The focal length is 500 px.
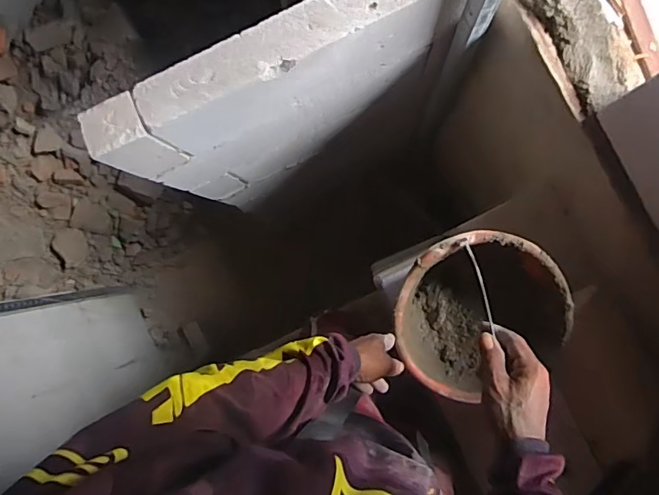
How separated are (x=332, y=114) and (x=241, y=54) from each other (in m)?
0.38

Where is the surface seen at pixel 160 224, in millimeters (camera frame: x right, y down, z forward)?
(-794, -106, 2337)

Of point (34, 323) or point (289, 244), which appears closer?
point (34, 323)

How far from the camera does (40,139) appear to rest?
2265 mm

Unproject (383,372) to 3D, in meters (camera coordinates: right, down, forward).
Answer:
(0.070, 0.160, 0.640)

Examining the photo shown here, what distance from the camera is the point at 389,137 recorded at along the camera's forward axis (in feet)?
6.41

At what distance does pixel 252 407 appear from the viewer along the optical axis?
0.48m

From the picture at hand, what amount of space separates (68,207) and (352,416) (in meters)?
2.11

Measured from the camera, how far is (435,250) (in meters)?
0.70

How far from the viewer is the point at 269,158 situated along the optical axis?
1.23 metres

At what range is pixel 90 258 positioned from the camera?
90.38 inches

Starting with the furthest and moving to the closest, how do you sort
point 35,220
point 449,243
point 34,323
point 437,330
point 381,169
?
1. point 35,220
2. point 381,169
3. point 34,323
4. point 437,330
5. point 449,243

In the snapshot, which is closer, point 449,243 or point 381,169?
point 449,243

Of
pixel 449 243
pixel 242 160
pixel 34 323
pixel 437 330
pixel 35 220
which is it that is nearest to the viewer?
pixel 449 243

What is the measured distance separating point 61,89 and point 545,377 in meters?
2.55

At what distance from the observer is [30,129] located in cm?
224.6

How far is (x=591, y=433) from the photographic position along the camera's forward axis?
87.6 centimetres

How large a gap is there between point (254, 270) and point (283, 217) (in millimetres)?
306

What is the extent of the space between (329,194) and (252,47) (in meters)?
1.41

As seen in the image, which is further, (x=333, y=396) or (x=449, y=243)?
(x=449, y=243)

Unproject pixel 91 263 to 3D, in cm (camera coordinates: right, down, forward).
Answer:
(-109.3, 7.2, 229.4)

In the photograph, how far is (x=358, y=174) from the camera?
6.788 ft

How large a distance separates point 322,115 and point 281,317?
1436 mm
